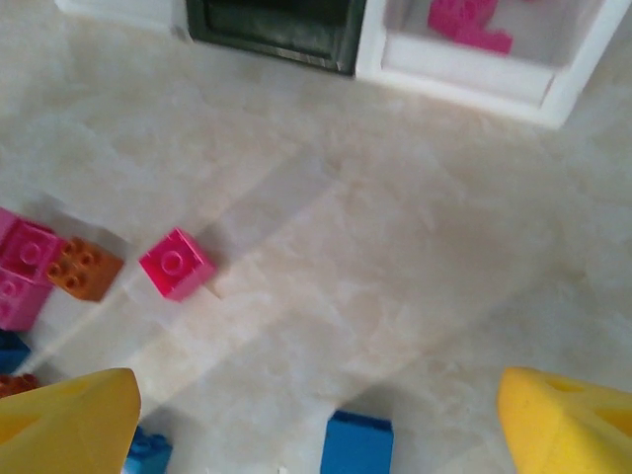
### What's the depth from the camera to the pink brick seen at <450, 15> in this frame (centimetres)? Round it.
Its depth is about 25 centimetres.

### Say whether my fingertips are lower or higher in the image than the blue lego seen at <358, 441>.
The fingertips are higher in the image.

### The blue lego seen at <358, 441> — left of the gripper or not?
no

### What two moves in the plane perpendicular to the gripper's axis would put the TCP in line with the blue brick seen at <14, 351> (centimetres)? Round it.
You'd move 19 centimetres to the left and 9 centimetres down.

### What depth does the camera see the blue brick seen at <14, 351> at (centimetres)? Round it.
Around 24 centimetres.

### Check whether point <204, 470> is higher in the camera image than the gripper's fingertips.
No.

